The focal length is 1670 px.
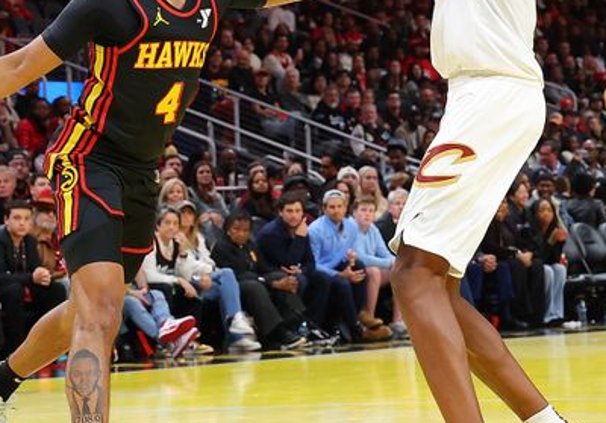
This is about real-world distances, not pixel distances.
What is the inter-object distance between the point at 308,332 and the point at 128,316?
2.11 meters

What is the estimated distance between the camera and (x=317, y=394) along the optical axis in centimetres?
985

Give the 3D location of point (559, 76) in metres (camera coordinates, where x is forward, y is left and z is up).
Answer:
(24.86, -3.82, 2.01)

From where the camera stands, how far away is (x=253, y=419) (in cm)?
854

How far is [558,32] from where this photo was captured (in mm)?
26284

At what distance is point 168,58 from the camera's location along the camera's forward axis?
5.56 meters

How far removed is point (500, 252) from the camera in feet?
52.8

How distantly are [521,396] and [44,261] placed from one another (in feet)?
24.9

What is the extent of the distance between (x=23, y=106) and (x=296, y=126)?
375 centimetres

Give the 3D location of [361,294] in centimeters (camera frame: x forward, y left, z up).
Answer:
(1517, -53, -75)

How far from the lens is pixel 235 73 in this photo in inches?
791

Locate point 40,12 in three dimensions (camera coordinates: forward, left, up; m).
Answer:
(20.82, 3.29, 2.48)

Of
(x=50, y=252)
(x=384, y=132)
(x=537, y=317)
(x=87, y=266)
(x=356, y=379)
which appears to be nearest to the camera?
(x=87, y=266)

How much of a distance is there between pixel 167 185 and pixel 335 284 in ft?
5.86

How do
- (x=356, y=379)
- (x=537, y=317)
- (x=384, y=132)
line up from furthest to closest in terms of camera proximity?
(x=384, y=132)
(x=537, y=317)
(x=356, y=379)

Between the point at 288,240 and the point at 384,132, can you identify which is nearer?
the point at 288,240

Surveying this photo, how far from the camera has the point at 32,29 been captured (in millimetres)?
19985

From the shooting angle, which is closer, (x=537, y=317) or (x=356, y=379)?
(x=356, y=379)

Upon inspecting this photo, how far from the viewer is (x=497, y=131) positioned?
5.49 metres

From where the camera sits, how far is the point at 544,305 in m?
16.4

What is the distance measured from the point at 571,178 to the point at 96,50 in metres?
13.6

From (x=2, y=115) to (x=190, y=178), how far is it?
1985mm

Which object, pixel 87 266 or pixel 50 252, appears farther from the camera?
pixel 50 252
